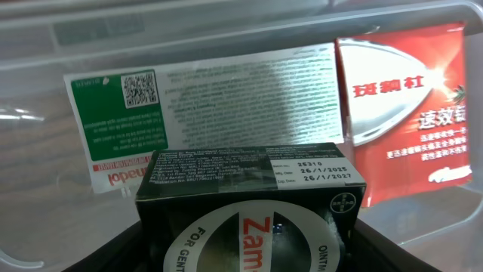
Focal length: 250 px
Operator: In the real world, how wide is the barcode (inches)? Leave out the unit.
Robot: 0.5
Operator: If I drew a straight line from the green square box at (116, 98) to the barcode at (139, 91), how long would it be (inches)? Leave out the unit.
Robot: 0.4
